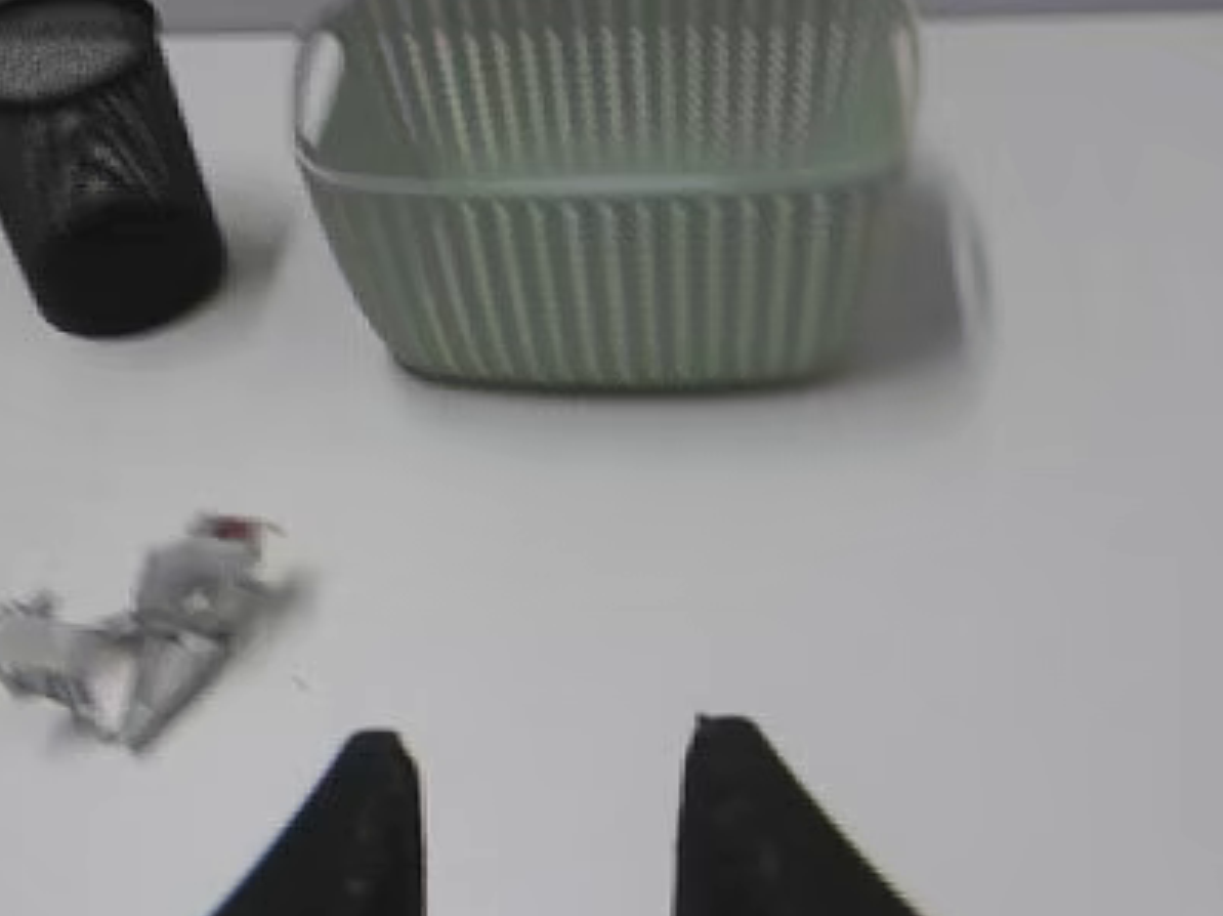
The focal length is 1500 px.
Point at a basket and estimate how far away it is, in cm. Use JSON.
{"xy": [689, 155], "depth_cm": 60.7}
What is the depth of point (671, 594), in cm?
46.4
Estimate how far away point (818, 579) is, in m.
0.46
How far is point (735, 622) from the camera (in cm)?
45.4
